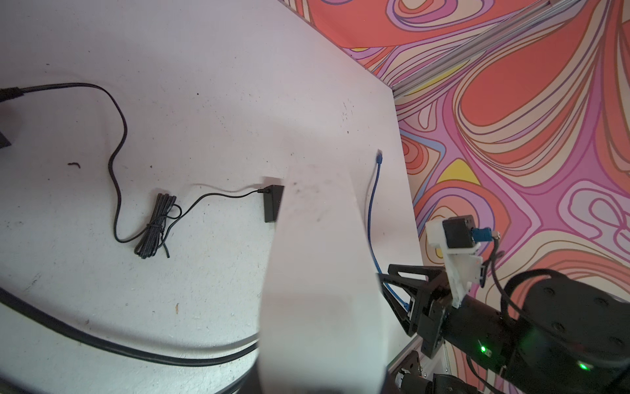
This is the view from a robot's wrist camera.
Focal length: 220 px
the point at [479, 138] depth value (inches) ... 25.3
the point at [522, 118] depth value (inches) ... 22.8
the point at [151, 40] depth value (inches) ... 10.3
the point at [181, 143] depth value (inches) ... 10.4
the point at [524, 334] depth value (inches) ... 7.6
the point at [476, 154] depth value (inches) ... 25.5
